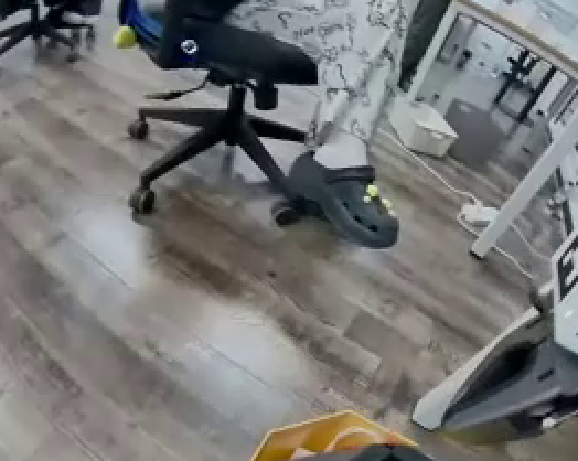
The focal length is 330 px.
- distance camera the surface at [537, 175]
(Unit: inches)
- 31.6 inches.
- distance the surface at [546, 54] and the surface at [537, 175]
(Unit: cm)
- 106.9 centimetres.
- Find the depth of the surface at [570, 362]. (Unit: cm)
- 12.8 centimetres.
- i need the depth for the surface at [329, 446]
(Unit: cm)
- 33.4 centimetres.
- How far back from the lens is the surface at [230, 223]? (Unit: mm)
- 915 millimetres.
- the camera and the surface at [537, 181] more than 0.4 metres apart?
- Yes.
